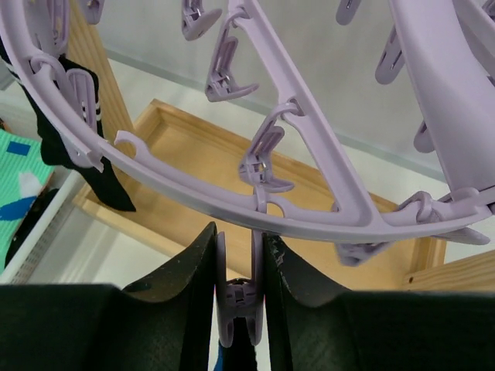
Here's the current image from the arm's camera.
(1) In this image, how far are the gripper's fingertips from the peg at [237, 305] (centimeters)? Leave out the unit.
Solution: 4.0
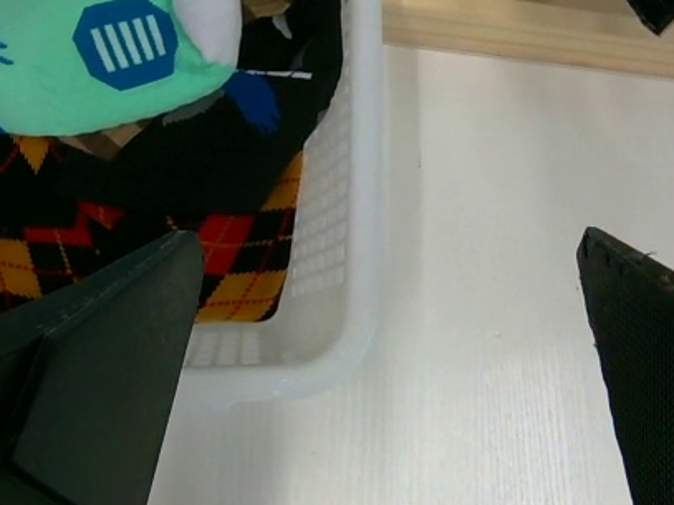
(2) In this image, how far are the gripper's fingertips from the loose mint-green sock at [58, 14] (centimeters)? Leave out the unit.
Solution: 22.6
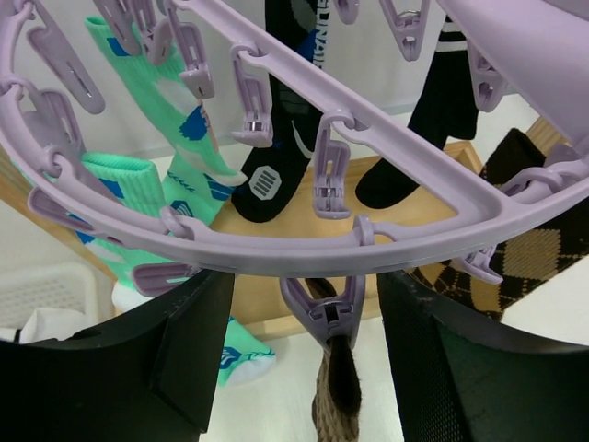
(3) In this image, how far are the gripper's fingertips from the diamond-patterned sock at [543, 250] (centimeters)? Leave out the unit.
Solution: 14.4
